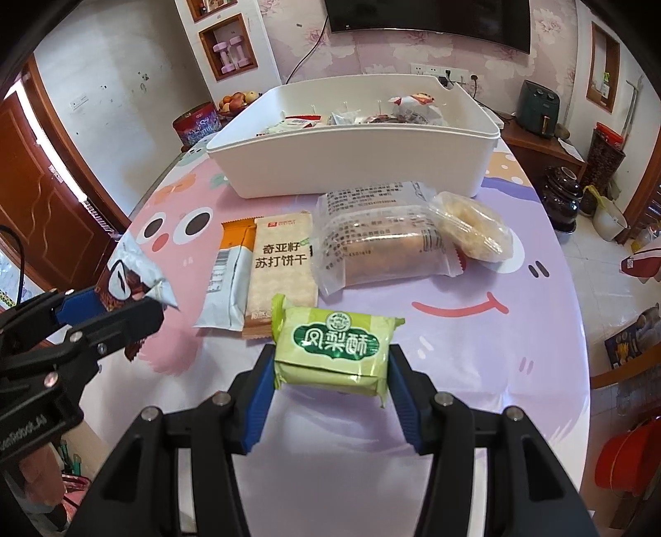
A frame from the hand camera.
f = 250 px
(1) Need depth of pixel (165, 104) from the camera. [mm] No need to be exact.
Solution: 1606 mm
(2) Need depth of pixel (330, 319) from the camera. [mm] No need to be exact.
Solution: 117 mm
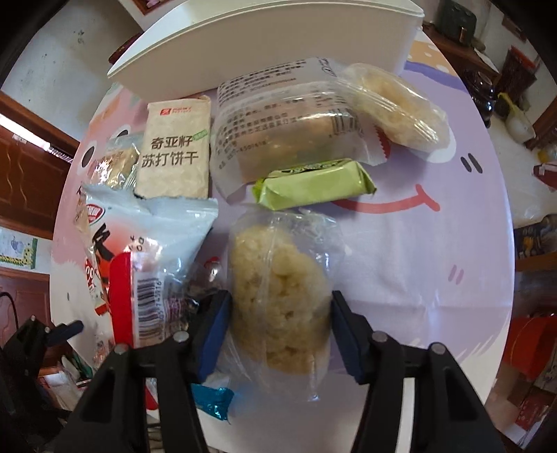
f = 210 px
(3) Need depth of pixel (313, 67) from the camera. [mm] No need to be exact.
Solution: 109 mm
(4) Need depth of pixel (443, 337) from the camera. [mm] No need to be exact.
Solution: 103 mm
